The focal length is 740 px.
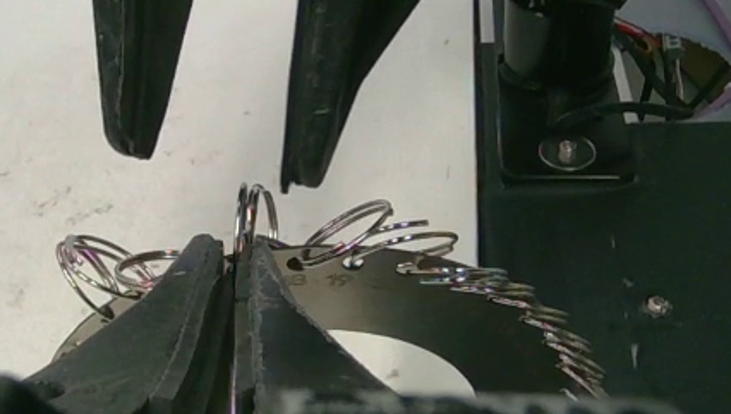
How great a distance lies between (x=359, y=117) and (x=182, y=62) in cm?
16.2

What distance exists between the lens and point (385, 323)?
0.552ft

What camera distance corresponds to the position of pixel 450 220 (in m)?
0.418

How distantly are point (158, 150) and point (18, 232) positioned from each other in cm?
10.5

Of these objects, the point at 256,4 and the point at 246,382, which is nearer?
the point at 246,382

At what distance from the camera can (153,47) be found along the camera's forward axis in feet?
0.462

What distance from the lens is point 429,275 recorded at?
16.1 cm

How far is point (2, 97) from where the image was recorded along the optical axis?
0.551m

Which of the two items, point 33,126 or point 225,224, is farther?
point 33,126

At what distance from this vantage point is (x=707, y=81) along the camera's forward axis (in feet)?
1.583

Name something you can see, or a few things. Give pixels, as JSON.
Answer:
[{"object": "keyring", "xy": [459, 275]}]

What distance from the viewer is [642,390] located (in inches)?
13.33

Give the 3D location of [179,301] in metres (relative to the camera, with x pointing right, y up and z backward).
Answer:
(-0.027, -0.013, -0.104)

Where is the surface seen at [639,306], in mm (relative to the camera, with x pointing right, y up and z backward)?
(125, -46, -368)

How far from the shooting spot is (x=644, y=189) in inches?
16.55

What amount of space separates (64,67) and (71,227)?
0.191m

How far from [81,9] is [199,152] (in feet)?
0.851

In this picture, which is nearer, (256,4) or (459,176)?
(459,176)
